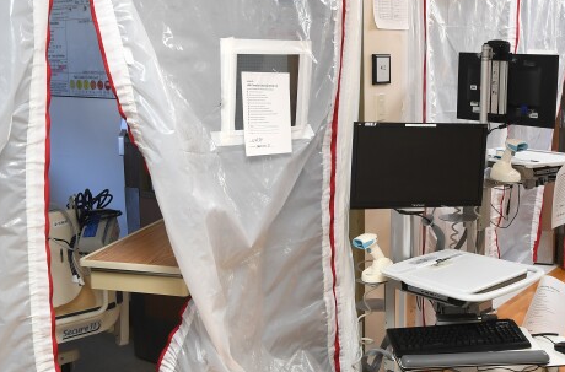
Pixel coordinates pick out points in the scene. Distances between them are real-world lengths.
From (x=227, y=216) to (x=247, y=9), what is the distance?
2.21 ft

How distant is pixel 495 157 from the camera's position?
3292 mm

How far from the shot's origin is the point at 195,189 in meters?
2.13

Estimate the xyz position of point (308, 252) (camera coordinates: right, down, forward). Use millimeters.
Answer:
(101, 248, 2696)

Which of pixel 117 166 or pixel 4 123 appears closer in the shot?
pixel 4 123

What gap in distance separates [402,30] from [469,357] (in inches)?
60.4

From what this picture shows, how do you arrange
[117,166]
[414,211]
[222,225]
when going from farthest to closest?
1. [117,166]
2. [414,211]
3. [222,225]

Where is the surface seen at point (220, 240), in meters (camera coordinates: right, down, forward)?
(-0.19, 0.16, 2.22)

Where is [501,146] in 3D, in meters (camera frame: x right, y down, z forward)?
(1.19, -0.21, 3.83)

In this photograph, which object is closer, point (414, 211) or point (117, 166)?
point (414, 211)

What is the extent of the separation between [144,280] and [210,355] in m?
0.33

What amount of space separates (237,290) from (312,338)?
1.74 feet

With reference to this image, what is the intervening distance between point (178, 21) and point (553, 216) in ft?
8.62

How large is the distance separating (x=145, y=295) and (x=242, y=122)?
1.47 metres

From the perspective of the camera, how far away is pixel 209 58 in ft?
7.25

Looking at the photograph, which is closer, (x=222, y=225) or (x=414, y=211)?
(x=222, y=225)

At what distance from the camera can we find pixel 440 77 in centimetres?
340

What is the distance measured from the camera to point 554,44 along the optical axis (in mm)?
4423

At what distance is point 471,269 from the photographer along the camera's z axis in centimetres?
254

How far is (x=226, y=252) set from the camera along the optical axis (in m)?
2.26

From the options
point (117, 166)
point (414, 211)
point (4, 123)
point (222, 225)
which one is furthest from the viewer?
point (117, 166)

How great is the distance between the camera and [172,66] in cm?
210

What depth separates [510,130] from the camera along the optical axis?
409 centimetres
